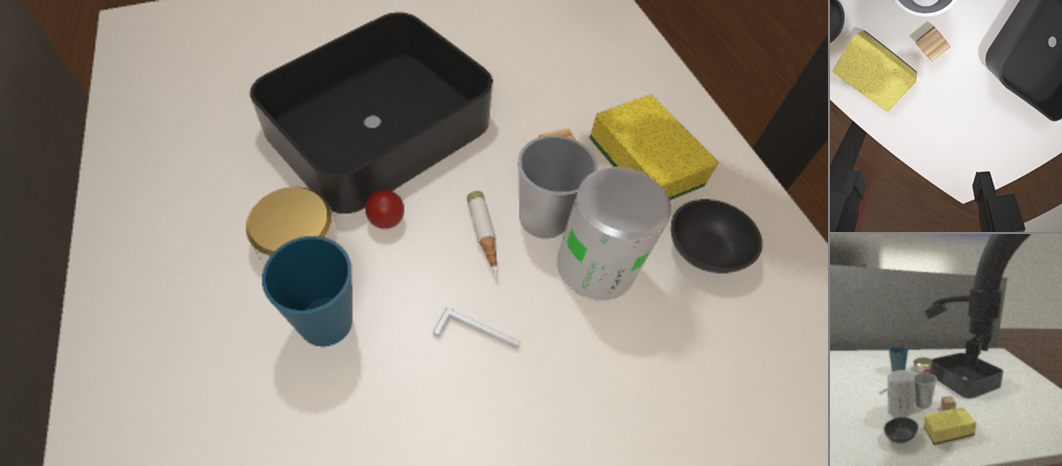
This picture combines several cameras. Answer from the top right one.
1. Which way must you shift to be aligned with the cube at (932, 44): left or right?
right
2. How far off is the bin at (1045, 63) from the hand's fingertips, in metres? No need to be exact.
0.30 metres
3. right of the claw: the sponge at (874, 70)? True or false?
false
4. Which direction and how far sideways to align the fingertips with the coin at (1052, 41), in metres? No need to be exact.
right by 0.23 metres
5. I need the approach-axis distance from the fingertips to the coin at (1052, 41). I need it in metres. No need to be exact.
0.19 metres
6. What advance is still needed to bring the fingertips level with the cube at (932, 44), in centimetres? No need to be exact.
15 centimetres
